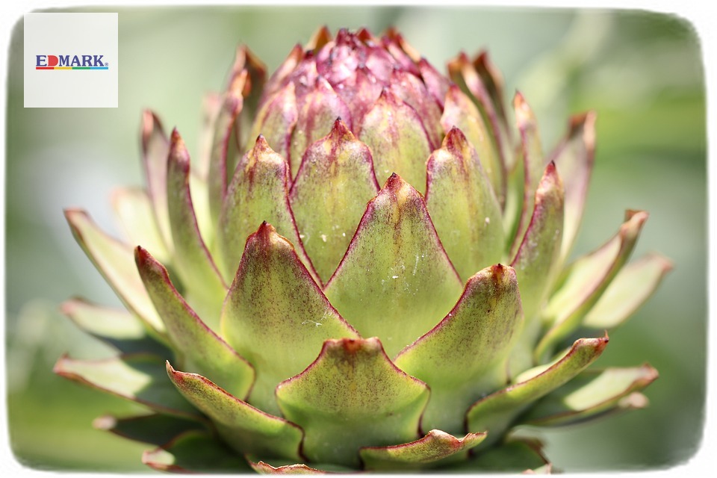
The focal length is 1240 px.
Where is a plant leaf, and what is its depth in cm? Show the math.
Location: (538, 261)
Endpoints: (519, 370), (553, 164)
Size in pixels = sqrt((553 - 519)^2 + (370 - 164)^2) = 209 px
Physical size: about 3.9 cm
Distance = focal length * physical size / size in pixels = 1240 * 3.9 / 209 = 23.1 cm
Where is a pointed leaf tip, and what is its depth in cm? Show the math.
Location: (277, 314)
Endpoints: (268, 224), (277, 412)
Size in pixels = sqrt((277 - 268)^2 + (412 - 224)^2) = 188 px
Physical size: about 3.3 cm
Distance = focal length * physical size / size in pixels = 1240 * 3.3 / 188 = 21.8 cm
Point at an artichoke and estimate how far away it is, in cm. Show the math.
Location: (360, 274)
Endpoints: (64, 305), (660, 256)
Size in pixels = sqrt((660 - 64)^2 + (305 - 256)^2) = 598 px
Physical size: about 10.9 cm
Distance = focal length * physical size / size in pixels = 1240 * 10.9 / 598 = 22.6 cm
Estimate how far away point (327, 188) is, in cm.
21.7
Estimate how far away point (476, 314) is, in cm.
21.3
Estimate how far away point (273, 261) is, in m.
0.210
